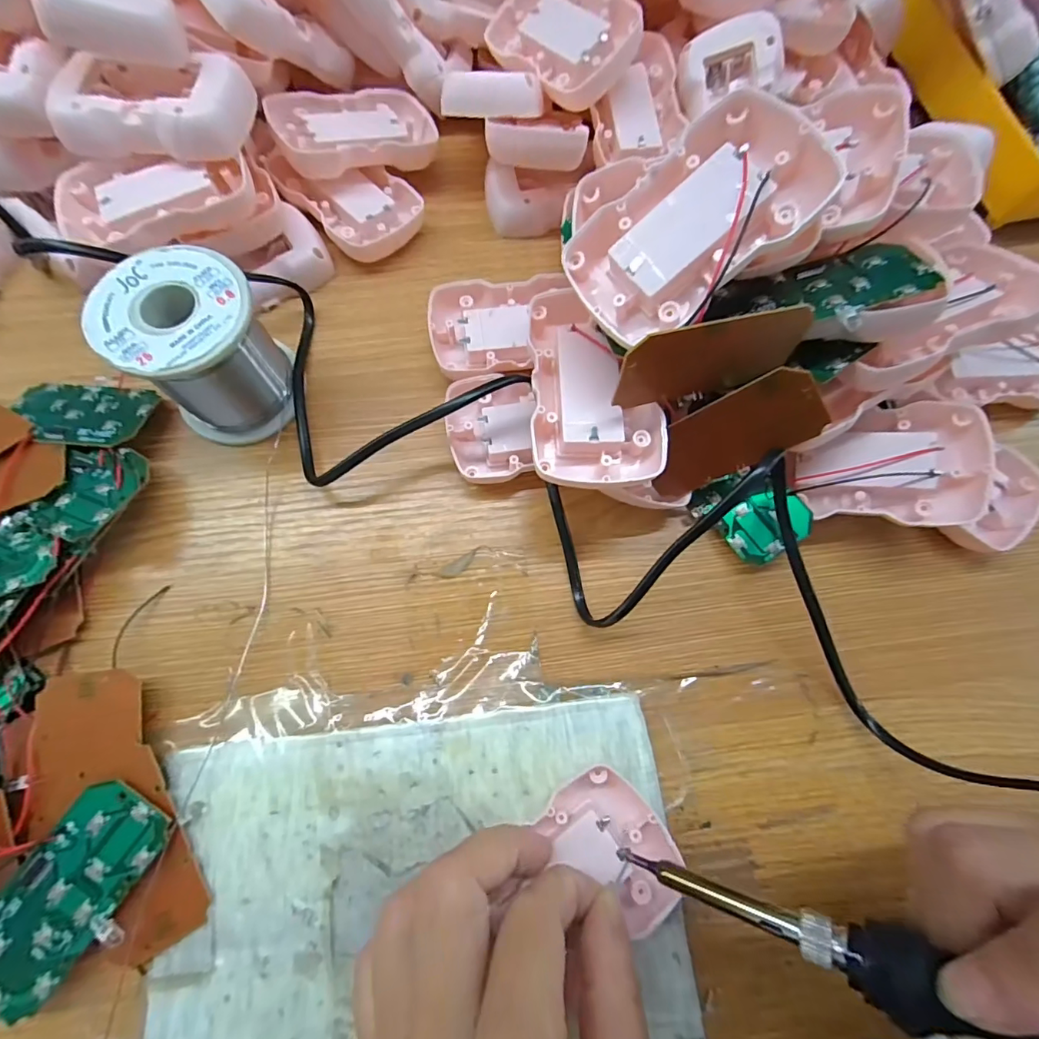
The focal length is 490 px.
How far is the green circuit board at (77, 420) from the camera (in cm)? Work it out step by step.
Endpoints: (12, 409), (150, 418)
Real size ≈ 6.8 cm
Size in pixels = √((150 − 12)² + (418 − 409)²) = 138 px
Distance from the camera = focal length × real size ÷ size in pixels = 490 × 6.8 ÷ 138 = 24.1 cm
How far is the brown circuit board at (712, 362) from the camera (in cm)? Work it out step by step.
Endpoints: (620, 371), (803, 338)
Real size ≈ 7.1 cm
Size in pixels = √((803 − 620)² + (371 − 338)²) = 186 px
Distance from the camera = focal length × real size ÷ size in pixels = 490 × 7.1 ÷ 186 = 18.7 cm
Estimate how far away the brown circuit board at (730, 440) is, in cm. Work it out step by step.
Endpoints: (652, 484), (823, 403)
Real size ≈ 8.1 cm
Size in pixels = √((823 − 652)² + (484 − 403)²) = 189 px
Distance from the camera = focal length × real size ÷ size in pixels = 490 × 8.1 ÷ 189 = 21.0 cm
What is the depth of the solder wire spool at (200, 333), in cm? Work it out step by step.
Endpoints: (107, 272), (293, 416)
Real size ≈ 10.8 cm
Size in pixels = √((293 − 107)² + (416 − 272)²) = 235 px
Distance from the camera = focal length × real size ÷ size in pixels = 490 × 10.8 ÷ 235 = 22.5 cm
